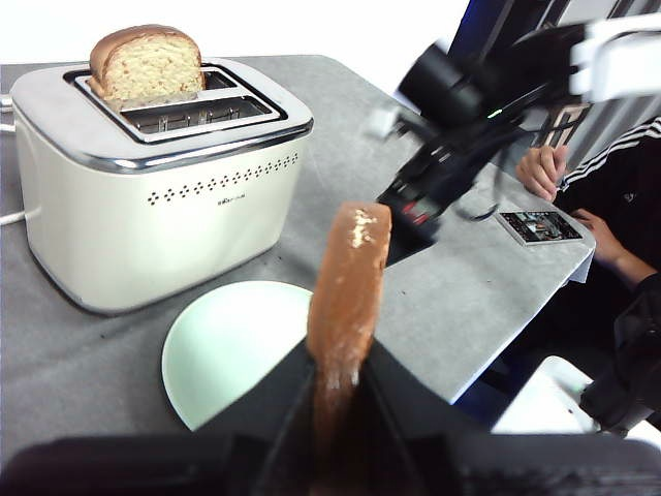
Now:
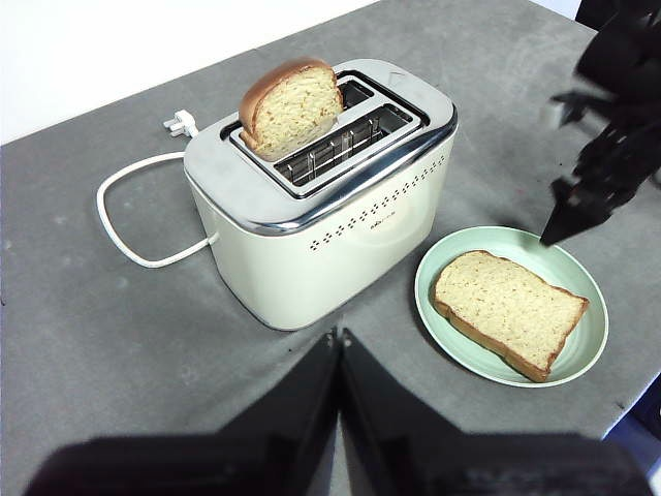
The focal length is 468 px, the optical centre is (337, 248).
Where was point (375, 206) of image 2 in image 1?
[225, 178]
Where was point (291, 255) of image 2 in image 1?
[124, 202]
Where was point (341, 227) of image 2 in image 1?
[186, 188]
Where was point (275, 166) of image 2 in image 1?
[121, 113]
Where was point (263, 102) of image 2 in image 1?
[120, 50]
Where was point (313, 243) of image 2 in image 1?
[152, 195]
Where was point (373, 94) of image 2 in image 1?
[236, 86]
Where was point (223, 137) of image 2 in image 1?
[66, 80]
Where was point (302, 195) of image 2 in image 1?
[147, 142]
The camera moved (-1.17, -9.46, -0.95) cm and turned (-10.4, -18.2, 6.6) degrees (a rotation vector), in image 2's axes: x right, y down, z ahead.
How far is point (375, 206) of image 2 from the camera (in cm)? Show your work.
Same point in image 1: (225, 178)
Lens distortion: small
With the camera's turn undone = (225, 178) rotated by (10.4, 18.2, -6.6) degrees = (362, 96)
Parallax in y = 96 − 206 = -110 px
Pixels from centre = 96 − 248 = -152 px
Depth = (focal length × move down − pixels from centre × move ahead) / parallax = (468 × (-9.46) − (-152) × (-0.95)) / (-110) = (-4427.28 − 144.4) / (-110) = -4571.68 / (-110) = 41.6 cm
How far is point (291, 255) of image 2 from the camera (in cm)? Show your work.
Same point in image 1: (124, 202)
Lens distortion: small
With the camera's turn undone = (124, 202) rotated by (10.4, 18.2, -6.6) degrees = (274, 137)
Parallax in y = 137 − 255 = -118 px
Pixels from centre = 137 − 248 = -111 px
Depth = (focal length × move down − pixels from centre × move ahead) / parallax = (468 × (-9.46) − (-111) × (-0.95)) / (-118) = (-4427.28 − 105.45) / (-118) = -4532.73 / (-118) = 38.4 cm
